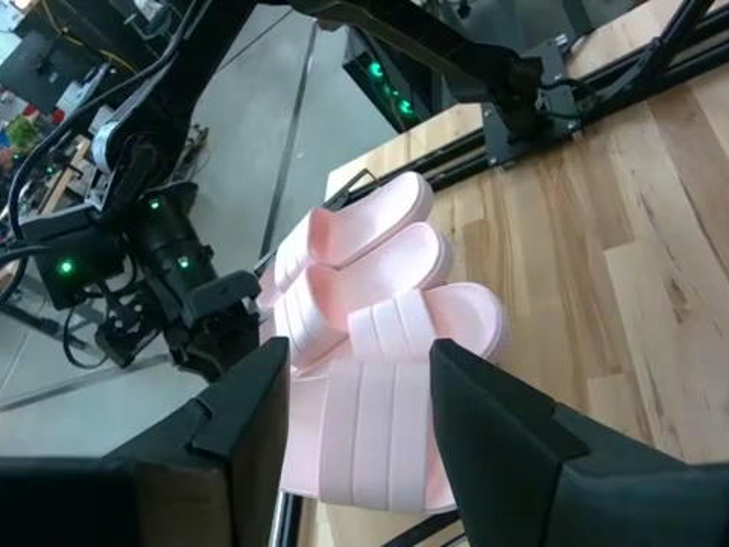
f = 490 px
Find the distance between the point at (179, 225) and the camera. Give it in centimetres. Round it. 38
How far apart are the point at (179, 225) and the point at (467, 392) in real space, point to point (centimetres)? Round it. 34
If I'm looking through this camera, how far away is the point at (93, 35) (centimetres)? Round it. 427
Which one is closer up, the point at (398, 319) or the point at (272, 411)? point at (272, 411)
